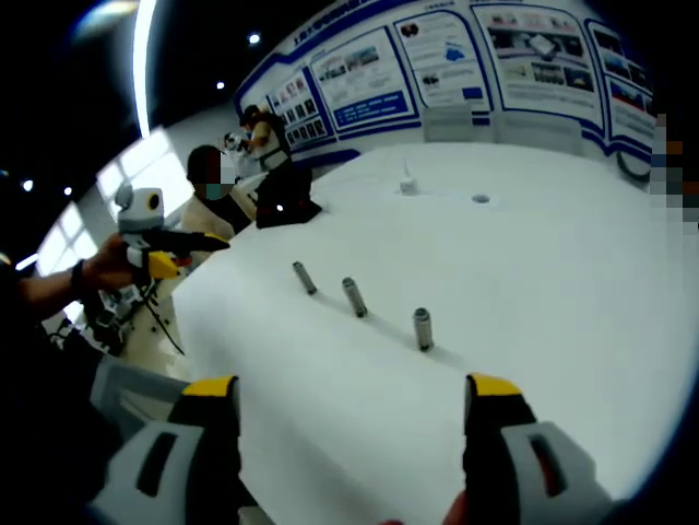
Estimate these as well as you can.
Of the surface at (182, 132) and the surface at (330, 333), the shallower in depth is the surface at (330, 333).
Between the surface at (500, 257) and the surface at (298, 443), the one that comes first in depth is the surface at (298, 443).
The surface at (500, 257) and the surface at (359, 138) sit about 264 cm from each other.
